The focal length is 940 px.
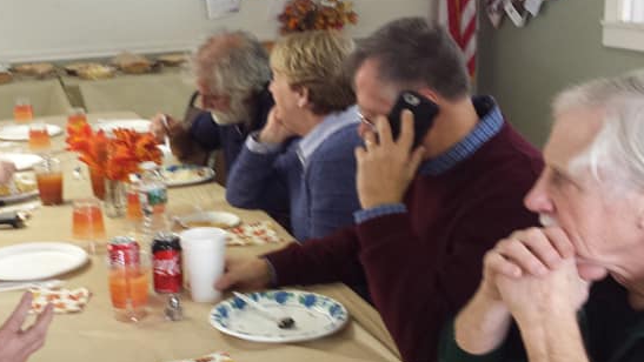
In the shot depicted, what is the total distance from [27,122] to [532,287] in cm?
338

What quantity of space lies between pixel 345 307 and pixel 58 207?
4.13 ft

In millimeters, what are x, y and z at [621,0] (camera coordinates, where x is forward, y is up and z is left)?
(4668, 862, -1425)

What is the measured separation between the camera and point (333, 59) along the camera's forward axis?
2.67 m

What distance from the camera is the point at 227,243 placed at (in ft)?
7.71

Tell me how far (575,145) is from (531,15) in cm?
433

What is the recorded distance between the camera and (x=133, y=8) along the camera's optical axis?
551cm

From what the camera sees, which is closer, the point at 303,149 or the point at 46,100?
the point at 303,149

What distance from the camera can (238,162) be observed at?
2.91 meters

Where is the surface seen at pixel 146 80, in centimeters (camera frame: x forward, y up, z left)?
(510, 55, 96)

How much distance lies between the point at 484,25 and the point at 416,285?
4547 millimetres

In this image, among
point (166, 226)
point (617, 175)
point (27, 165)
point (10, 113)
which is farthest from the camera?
point (10, 113)

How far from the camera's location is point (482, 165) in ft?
6.23

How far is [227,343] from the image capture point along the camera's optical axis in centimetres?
170

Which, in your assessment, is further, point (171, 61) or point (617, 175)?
point (171, 61)

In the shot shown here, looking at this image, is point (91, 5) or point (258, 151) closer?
point (258, 151)

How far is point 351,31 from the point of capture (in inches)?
234

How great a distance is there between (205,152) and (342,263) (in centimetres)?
171

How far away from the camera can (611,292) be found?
1.41 meters

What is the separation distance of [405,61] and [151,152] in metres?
0.85

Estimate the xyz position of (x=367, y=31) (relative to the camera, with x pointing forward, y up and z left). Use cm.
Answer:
(602, 95, -29)

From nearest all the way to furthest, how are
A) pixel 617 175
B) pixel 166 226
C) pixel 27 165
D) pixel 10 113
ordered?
pixel 617 175, pixel 166 226, pixel 27 165, pixel 10 113

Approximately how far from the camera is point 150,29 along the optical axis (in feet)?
18.3
